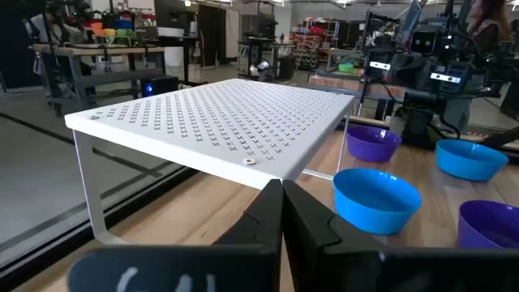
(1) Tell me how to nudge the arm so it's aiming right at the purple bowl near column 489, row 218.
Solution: right: 30.7 cm, down: 16.0 cm
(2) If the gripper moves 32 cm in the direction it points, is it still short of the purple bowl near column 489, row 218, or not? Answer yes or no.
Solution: no
